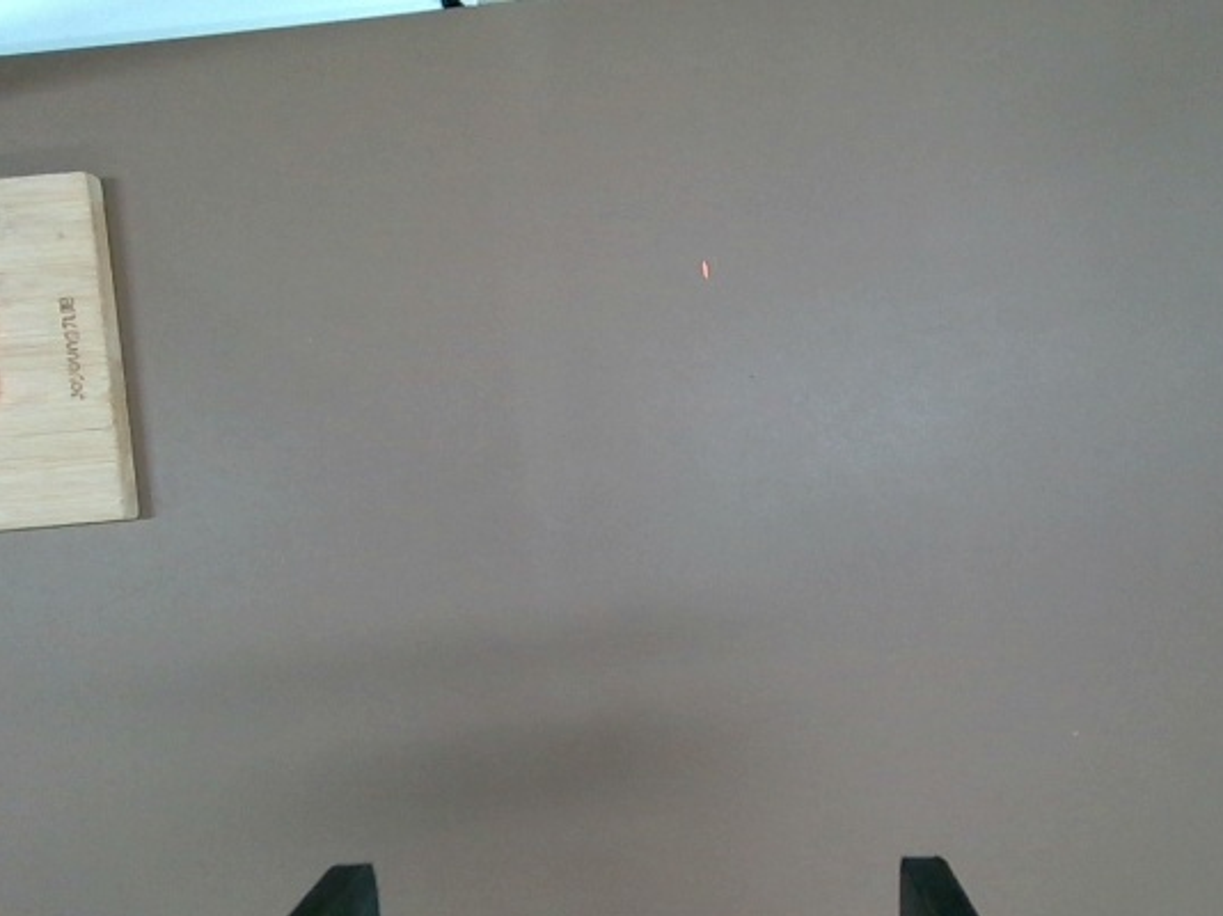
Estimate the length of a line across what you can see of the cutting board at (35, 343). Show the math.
Actual span ≈ 24.0 cm
Endpoints: (22, 179), (50, 526)
Span in pixels = √((50 - 22)² + (526 - 179)²) = 348 px
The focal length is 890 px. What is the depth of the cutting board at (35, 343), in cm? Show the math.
Depth = focal length · actual span / span in pixels = 890 · 24.0 / 348 = 61.4 cm
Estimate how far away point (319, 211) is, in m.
0.622
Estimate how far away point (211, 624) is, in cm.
64.1
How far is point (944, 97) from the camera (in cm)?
60.7
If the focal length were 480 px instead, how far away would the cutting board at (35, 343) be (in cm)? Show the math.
Depth = focal length · actual span / span in pixels = 480 · 24.0 / 348 = 33.1 cm
